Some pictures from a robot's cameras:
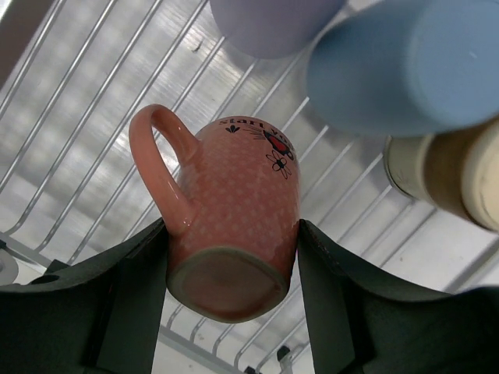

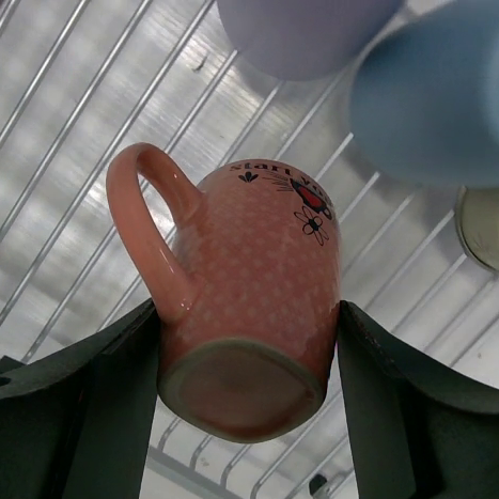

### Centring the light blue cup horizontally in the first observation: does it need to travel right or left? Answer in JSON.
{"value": "left"}

